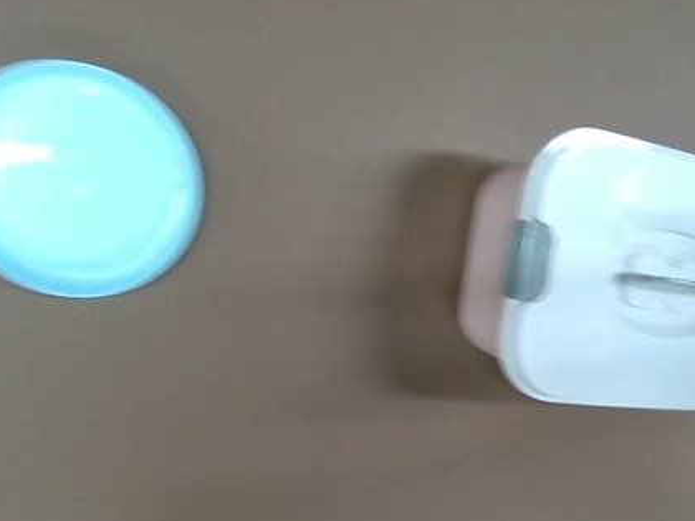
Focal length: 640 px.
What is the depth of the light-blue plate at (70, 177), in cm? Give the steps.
Real size ≈ 18.4 cm
Opposite edges: (67, 62), (67, 295)
Apparent size = 295 - 62 = 233 px
Distance from the camera = focal length × real size / apparent size = 640 × 18.4 / 233 = 50.5 cm
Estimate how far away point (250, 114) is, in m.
0.569
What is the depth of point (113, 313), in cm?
55.5
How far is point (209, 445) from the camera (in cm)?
60.8
